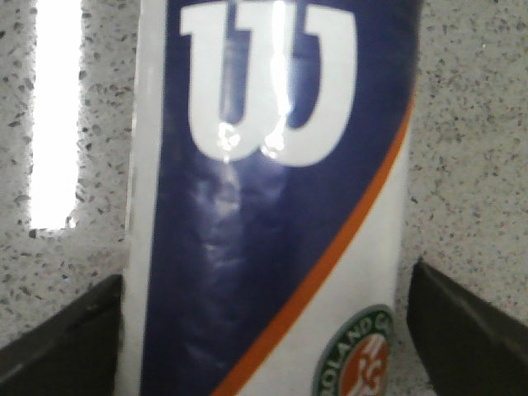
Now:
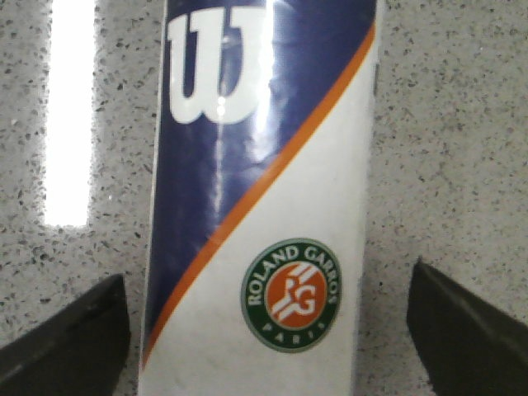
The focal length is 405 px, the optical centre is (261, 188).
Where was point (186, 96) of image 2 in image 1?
moved
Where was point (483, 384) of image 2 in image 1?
on the gripper
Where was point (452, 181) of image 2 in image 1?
[450, 202]
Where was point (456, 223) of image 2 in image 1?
[454, 251]
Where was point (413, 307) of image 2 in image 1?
on the gripper
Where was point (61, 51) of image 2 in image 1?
out of view
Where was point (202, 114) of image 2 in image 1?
moved
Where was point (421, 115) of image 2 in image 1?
[413, 125]
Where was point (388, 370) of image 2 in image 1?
out of view
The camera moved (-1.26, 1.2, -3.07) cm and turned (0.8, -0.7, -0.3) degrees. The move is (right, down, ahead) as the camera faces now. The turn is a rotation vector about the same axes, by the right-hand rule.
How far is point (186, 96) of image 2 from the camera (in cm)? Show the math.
In image 1: it moved, so can't triangulate
Estimated depth: about 8.9 cm
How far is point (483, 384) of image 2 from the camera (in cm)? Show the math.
In image 1: it moves with the camera, so can't triangulate
Estimated depth: about 8.0 cm
